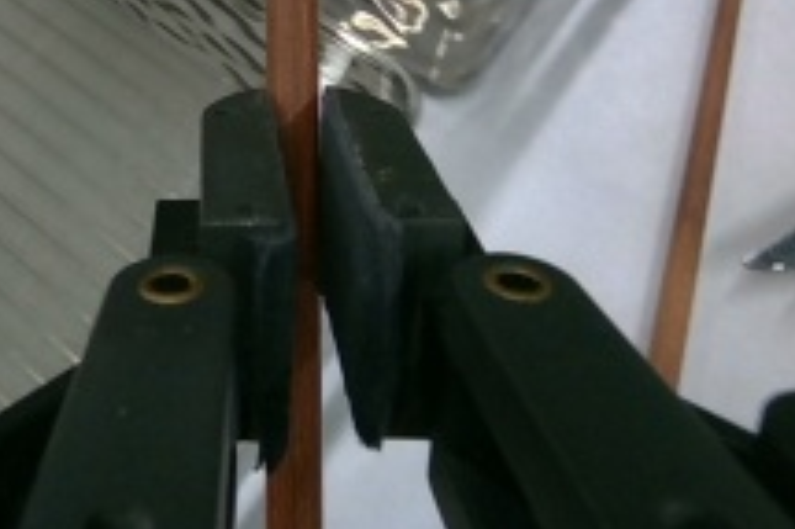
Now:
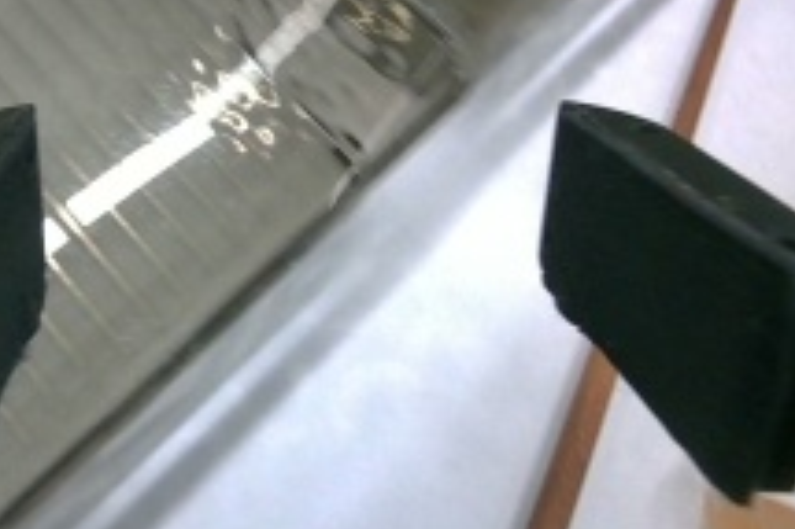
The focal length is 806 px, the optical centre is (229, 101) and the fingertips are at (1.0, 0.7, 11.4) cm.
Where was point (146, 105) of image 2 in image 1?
[166, 167]
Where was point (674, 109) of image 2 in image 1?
[706, 45]
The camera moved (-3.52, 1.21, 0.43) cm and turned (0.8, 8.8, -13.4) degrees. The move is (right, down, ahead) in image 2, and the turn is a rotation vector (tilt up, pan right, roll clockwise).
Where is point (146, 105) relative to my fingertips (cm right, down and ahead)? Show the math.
In image 1: (166, 167)
Lens distortion: small
Without the rotation = (166, 167) rotated by (-0.8, -8.8, 13.4) degrees = (24, 149)
Parallax in x = 24 - 146 = -122 px
Pixels from centre = 24 - 229 = -205 px
Depth = (focal length * move right - pixels from centre * move ahead) / parallax = (806 * (-3.52) - (-205) * 0.43) / (-122) = (-2837.12 - (-88.15)) / (-122) = -2748.97 / (-122) = 22.5 cm
Right of the camera = (x - centre x) * depth / focal length = (146 - 229) * 22.5 / 806 = -2.3 cm
Down from the camera = (y - centre y) * depth / focal length = (105 - 101) * 22.5 / 806 = 0.1 cm
From the fingertips = (right, down, depth) - fingertips = (-2.3, 0.1, 22.5) - (1.0, 0.7, 11.4) = (-3.3, -0.6, 11.1) cm
Between the fingers? no
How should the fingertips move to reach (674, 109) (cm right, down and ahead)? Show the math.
In image 1: (706, 45)
Lens distortion: small
Without the rotation = (706, 45) rotated by (-0.8, -8.8, 13.4) degrees = (551, 150)
Parallax in x = 551 - 674 = -123 px
Pixels from centre = 551 - 229 = 322 px
Depth = (focal length * move right - pixels from centre * move ahead) / parallax = (806 * (-3.52) - 322 * 0.43) / (-123) = (-2837.12 - 138.46) / (-123) = -2975.58 / (-123) = 24.2 cm
Right of the camera = (x - centre x) * depth / focal length = (674 - 229) * 24.2 / 806 = 13.4 cm
Down from the camera = (y - centre y) * depth / focal length = (109 - 101) * 24.2 / 806 = 0.2 cm
From the fingertips = (right, down, depth) - fingertips = (13.4, 0.2, 24.2) - (1.0, 0.7, 11.4) = (12.4, -0.5, 12.8) cm
Between the fingers? no
